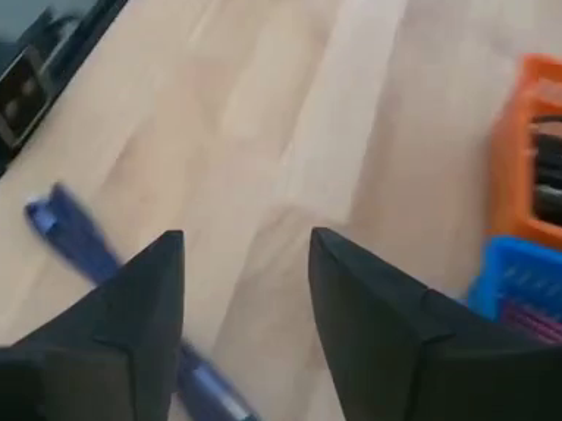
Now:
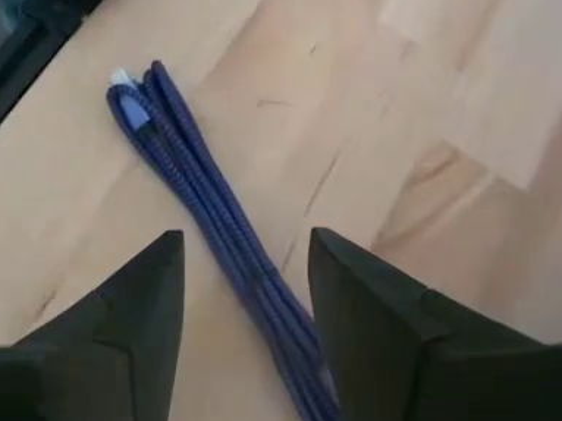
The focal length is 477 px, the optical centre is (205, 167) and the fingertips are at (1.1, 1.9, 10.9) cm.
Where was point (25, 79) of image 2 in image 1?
out of view
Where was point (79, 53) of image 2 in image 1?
[5, 189]
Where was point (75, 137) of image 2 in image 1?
[5, 247]
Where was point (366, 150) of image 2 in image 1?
[222, 217]
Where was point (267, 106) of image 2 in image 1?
[147, 200]
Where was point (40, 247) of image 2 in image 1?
out of view
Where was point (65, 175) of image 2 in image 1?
out of view
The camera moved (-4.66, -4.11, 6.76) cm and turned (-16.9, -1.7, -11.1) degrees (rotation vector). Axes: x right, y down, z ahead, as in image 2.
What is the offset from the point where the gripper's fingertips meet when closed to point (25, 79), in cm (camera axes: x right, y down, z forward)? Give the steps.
In image 1: out of view, so can't triangulate
Depth by eye ≈ 19.1 cm
Right of the camera = (x − centre x) × depth ÷ focal length = (25 − 205) × 19.1 ÷ 477 = -7.2 cm
Down from the camera = (y − centre y) × depth ÷ focal length = (79 − 167) × 19.1 ÷ 477 = -3.5 cm
Offset = (right, down, depth) − fingertips = (-7.2, -3.5, 19.1) − (1.1, 1.9, 10.9) = (-8.3, -5.4, 8.2) cm
Between the fingers? no
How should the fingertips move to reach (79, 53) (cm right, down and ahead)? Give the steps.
In image 1: (5, 189)
Lens distortion: small
Without the rotation = (5, 189) rotated by (16.9, 1.7, 11.1) degrees = (27, 8)
Parallax in x = 27 − 79 = -52 px
Pixels from centre = 27 − 205 = -178 px
Depth = (focal length × move right − pixels from centre × move ahead) ÷ parallax = (477 × (-4.66) − (-178) × 6.76) ÷ (-52) = (-2222.82 − (-1203.28)) ÷ (-52) = -1019.54 ÷ (-52) = 19.6 cm
Right of the camera = (x − centre x) × depth ÷ focal length = (79 − 205) × 19.6 ÷ 477 = -5.2 cm
Down from the camera = (y − centre y) × depth ÷ focal length = (53 − 167) × 19.6 ÷ 477 = -4.7 cm
Offset = (right, down, depth) − fingertips = (-5.2, -4.7, 19.6) − (1.1, 1.9, 10.9) = (-6.3, -6.6, 8.7) cm
Between the fingers? no
